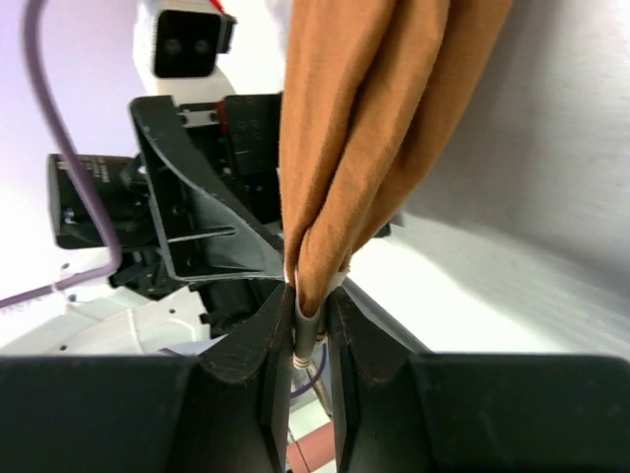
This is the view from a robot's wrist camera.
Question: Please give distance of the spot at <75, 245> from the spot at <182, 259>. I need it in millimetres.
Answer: It comes to 132 millimetres.

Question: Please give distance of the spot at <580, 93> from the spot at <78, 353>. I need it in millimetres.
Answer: It comes to 505 millimetres.

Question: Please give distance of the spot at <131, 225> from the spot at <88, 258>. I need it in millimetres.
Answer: It comes to 96 millimetres.

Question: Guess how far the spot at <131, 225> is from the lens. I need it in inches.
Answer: I'd estimate 11.4 inches.

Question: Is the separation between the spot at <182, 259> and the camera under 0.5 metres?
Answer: Yes.

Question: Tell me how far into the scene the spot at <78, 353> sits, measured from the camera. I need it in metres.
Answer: Around 0.435 metres.

